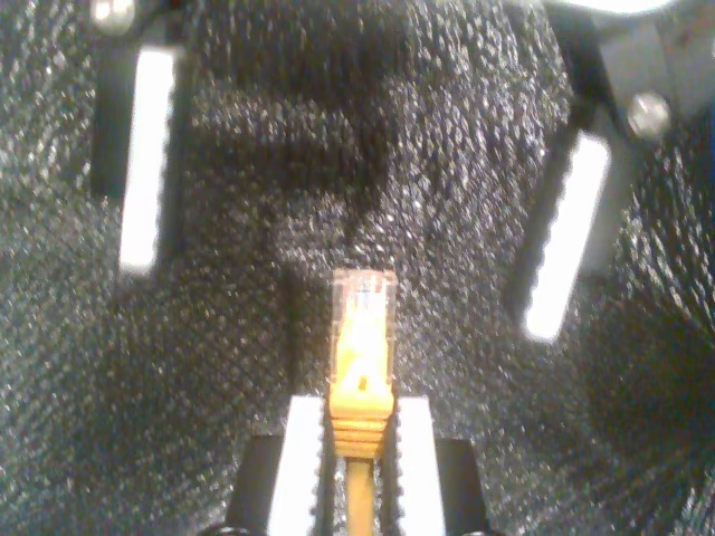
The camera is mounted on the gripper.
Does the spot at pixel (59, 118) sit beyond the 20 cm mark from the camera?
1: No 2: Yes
2
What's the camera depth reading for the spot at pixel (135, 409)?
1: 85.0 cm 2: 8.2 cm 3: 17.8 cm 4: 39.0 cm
4
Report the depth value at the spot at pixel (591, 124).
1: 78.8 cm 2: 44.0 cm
2
